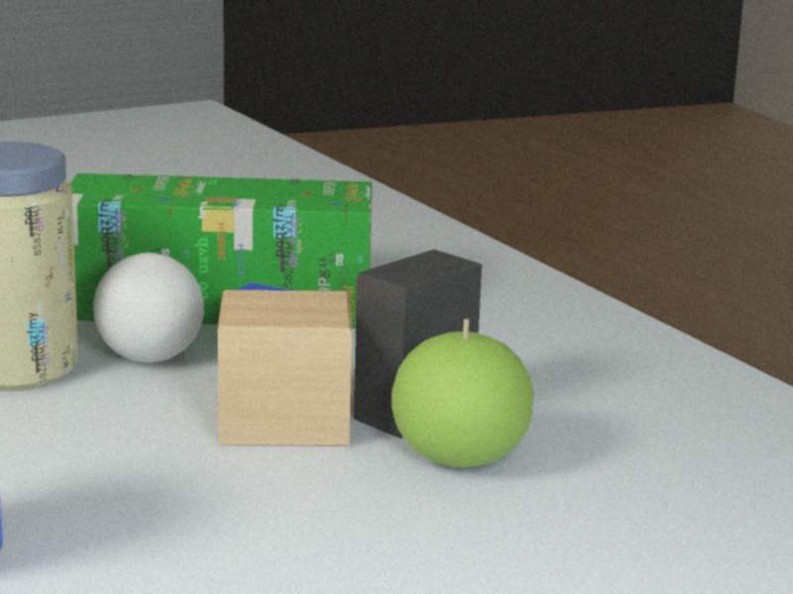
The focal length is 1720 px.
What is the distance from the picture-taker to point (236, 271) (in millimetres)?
1066

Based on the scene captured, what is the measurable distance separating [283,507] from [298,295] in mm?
138

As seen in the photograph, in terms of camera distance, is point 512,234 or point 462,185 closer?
point 512,234

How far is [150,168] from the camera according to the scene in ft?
4.642

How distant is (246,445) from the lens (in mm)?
909

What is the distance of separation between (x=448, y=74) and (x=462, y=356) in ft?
11.353

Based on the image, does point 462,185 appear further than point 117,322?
Yes

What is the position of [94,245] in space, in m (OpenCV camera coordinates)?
(-0.186, -0.032, 1.061)

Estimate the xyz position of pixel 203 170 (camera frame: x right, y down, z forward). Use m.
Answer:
(-0.158, -0.104, 1.414)

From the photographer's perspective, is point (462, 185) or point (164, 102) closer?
point (164, 102)

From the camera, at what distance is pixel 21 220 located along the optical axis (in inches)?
36.72

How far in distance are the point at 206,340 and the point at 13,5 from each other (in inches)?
23.31

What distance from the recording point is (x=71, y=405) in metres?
0.954

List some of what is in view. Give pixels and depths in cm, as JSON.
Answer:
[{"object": "block", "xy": [283, 368], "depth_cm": 89.5}, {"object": "box", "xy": [406, 321], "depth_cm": 90.2}]

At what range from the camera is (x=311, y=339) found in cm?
89.0

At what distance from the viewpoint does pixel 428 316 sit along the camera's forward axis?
3.000ft

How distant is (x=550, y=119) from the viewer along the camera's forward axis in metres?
4.383

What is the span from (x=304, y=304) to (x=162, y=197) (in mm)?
189
